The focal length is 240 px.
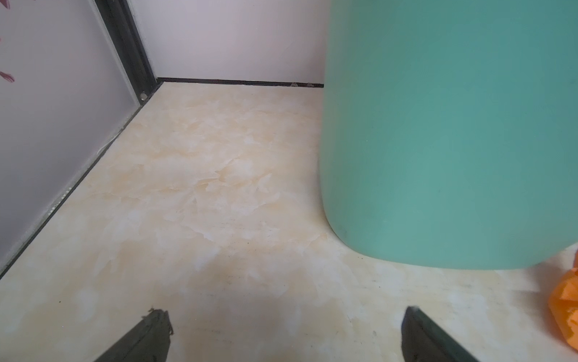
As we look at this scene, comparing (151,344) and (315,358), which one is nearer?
(151,344)

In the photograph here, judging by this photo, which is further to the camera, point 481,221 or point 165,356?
point 481,221

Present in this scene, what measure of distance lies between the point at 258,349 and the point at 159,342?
9.2cm

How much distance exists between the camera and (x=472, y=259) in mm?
176

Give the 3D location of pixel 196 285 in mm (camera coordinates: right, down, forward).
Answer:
(-71, 75, 182)

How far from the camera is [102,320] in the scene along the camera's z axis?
0.164m

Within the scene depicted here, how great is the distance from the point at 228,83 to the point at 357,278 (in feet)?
1.210

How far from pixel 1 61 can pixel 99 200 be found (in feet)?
0.521

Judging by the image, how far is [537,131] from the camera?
100 millimetres

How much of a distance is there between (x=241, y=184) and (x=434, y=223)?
173 mm

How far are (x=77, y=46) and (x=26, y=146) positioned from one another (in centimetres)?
13.7

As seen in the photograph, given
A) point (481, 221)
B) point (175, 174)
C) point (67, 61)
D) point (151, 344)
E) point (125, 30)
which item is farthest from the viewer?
point (125, 30)

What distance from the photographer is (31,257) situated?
0.193m

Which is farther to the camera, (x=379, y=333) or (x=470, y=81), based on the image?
(x=379, y=333)

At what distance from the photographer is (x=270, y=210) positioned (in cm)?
23.1

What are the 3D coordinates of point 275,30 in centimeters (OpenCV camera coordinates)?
(-2.2, -21.7, 37.8)

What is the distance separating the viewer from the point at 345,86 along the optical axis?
12.7 centimetres

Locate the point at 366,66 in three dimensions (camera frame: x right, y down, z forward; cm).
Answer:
(3.4, -4.7, 11.0)

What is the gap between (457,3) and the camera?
0.256 ft

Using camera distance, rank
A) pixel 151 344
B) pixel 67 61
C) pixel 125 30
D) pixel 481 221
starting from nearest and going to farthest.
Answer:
pixel 151 344 < pixel 481 221 < pixel 67 61 < pixel 125 30

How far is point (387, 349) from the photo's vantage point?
160 millimetres

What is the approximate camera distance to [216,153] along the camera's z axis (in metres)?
0.283

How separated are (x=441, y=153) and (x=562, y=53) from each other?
0.153ft
